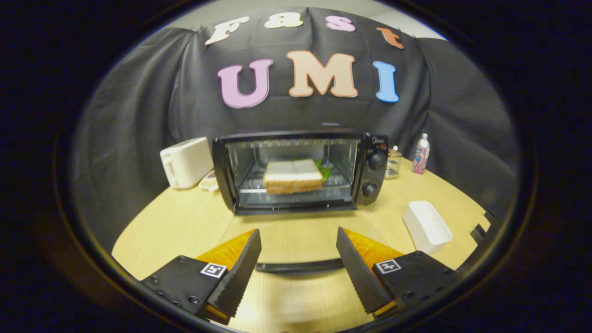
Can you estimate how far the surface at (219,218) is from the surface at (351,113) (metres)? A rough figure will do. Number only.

0.76

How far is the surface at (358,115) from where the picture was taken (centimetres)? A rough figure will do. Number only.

70

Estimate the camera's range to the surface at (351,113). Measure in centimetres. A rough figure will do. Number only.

69

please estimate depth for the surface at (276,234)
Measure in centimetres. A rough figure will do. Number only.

27

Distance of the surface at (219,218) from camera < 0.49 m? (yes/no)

yes

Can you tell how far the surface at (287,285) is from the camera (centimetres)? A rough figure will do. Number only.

16

